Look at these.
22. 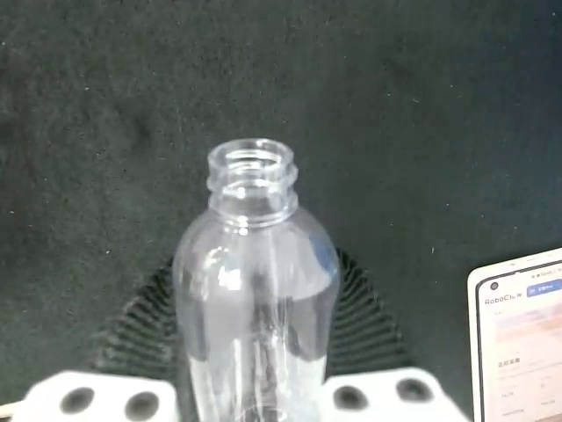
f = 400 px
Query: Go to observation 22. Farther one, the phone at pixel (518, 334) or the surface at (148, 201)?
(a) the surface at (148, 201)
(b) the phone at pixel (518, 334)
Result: b
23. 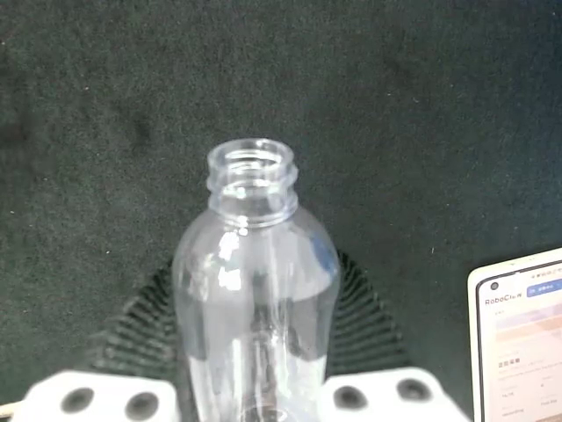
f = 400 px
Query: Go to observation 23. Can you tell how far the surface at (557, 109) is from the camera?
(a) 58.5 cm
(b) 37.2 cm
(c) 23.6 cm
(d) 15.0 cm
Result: c
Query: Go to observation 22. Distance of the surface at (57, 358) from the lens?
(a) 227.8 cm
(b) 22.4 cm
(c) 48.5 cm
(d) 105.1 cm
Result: b
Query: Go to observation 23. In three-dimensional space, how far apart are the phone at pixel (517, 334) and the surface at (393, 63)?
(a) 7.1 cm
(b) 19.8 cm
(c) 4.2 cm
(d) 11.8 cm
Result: b
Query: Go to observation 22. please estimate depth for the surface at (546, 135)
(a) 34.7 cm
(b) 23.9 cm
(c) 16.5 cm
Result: b
